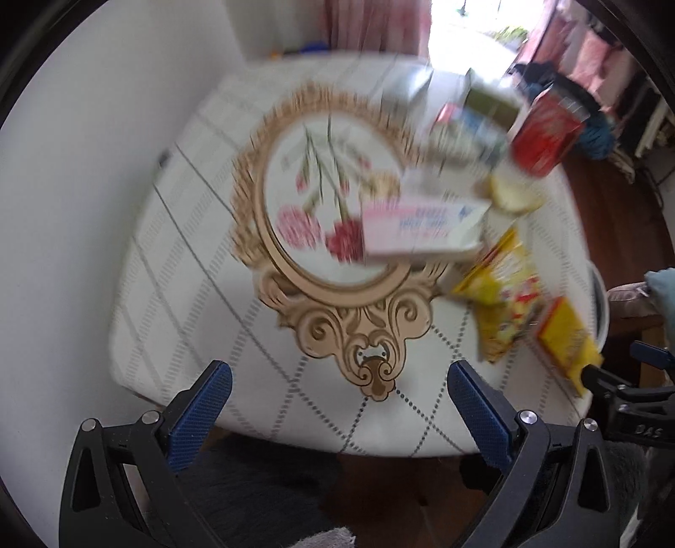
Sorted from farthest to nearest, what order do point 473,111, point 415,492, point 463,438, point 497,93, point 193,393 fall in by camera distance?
point 415,492 > point 473,111 > point 497,93 > point 463,438 > point 193,393

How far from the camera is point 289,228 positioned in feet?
0.71

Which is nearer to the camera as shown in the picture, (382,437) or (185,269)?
(382,437)

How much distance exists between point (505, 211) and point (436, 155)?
91mm

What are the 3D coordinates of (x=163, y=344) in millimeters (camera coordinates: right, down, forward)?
(-161, 52, 193)

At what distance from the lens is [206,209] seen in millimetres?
227

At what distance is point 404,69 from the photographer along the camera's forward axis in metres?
0.29

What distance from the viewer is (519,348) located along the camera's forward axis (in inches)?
6.93

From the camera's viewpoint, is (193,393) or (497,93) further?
(497,93)

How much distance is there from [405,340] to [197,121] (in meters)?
0.39

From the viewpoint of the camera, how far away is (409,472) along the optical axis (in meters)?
0.53

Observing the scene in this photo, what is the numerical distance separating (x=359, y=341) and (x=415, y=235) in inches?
3.40

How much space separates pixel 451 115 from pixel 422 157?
6.5 cm

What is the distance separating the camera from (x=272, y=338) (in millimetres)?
191

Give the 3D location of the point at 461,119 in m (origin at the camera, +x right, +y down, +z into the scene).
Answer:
(0.126, -0.174, 0.208)

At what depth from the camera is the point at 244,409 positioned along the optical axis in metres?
0.18

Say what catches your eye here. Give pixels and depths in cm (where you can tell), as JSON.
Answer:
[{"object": "patterned cloth", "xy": [203, 270], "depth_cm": 20.9}, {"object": "white wall", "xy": [85, 169]}, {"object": "flat yellow packet", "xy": [565, 342]}, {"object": "yellow snack bag", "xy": [502, 295], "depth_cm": 15.7}, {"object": "red can", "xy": [549, 131]}]

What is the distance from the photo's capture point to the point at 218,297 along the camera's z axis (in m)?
0.20
